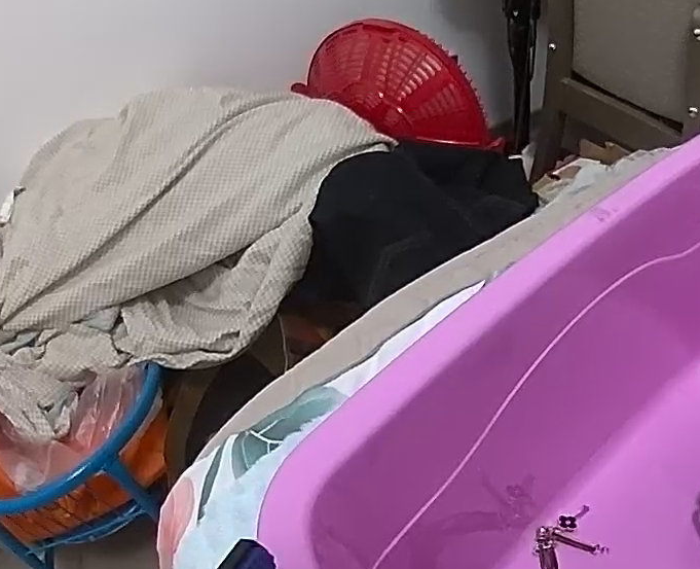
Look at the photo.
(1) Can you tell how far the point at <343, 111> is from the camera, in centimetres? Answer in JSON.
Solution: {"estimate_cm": 90.8}
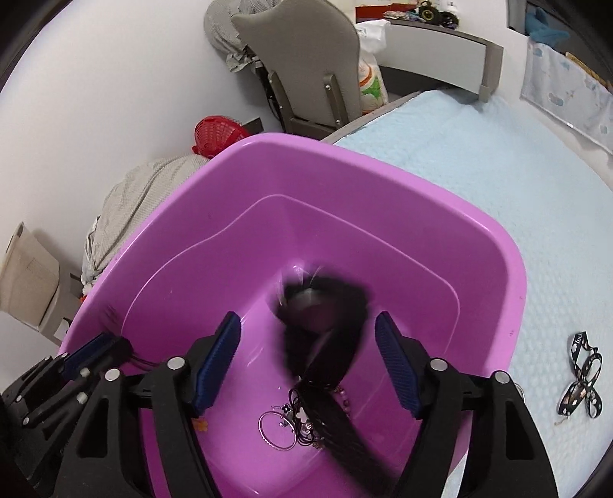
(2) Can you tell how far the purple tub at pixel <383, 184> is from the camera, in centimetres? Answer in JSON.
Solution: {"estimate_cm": 14.5}
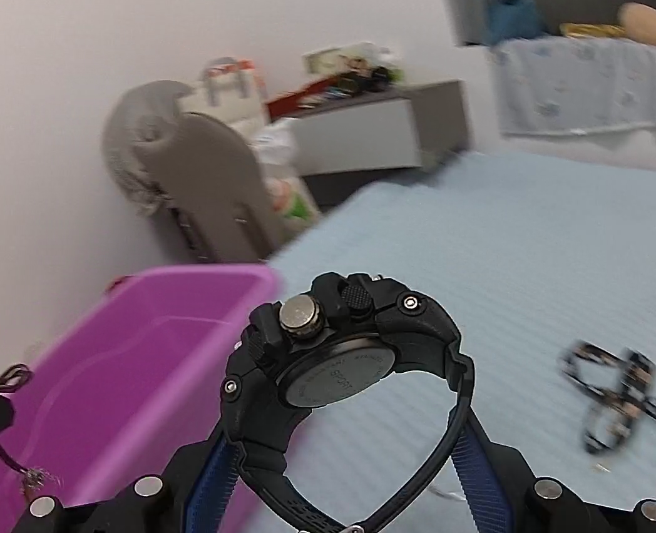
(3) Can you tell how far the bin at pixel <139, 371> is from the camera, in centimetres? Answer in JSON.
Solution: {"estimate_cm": 44.0}
